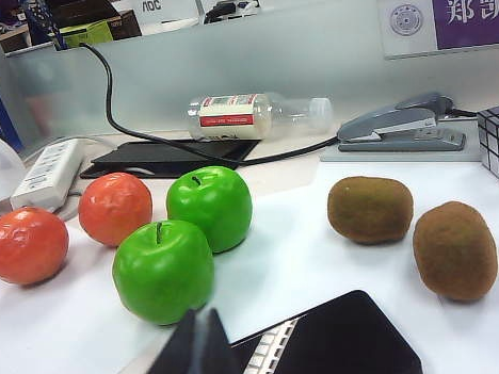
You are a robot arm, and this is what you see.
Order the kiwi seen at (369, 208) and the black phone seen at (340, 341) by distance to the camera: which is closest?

The black phone

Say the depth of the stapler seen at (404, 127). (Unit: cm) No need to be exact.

~53 centimeters

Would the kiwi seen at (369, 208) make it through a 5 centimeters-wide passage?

No

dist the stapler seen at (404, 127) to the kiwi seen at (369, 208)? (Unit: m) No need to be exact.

~0.17 meters

